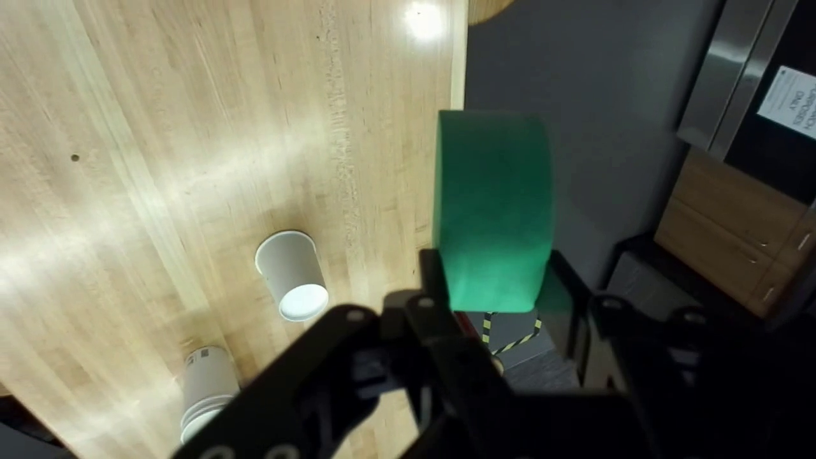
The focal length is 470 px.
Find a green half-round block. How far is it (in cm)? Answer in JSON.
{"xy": [494, 192], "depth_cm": 15.3}
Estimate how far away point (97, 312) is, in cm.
54.9
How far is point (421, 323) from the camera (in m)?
0.115
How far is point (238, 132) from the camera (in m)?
0.503
